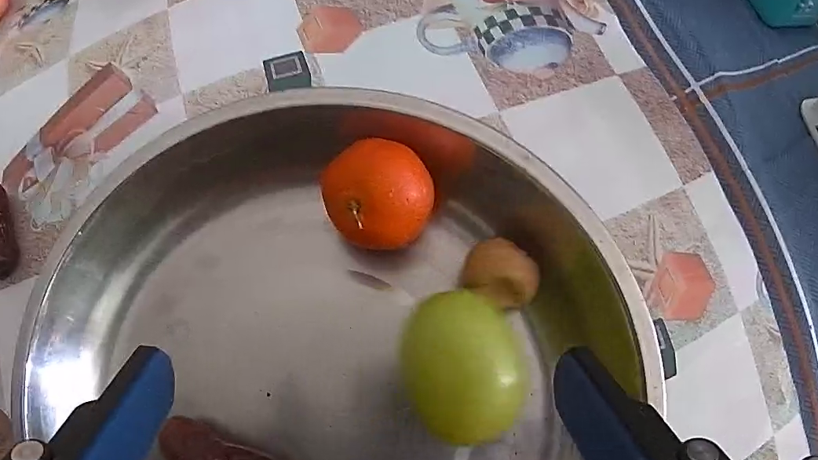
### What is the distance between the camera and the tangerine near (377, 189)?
16.1cm

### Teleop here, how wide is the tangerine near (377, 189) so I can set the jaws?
3.8cm

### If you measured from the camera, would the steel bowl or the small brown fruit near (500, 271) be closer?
the small brown fruit

